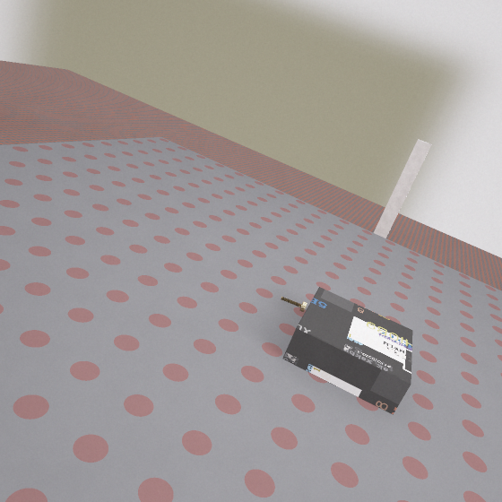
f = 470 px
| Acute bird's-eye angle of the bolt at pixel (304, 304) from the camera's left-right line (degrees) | 11 |
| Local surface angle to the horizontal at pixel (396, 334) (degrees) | 0 |
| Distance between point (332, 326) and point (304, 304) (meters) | 0.09 |
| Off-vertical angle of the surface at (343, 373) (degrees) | 0 |
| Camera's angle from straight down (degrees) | 68 |
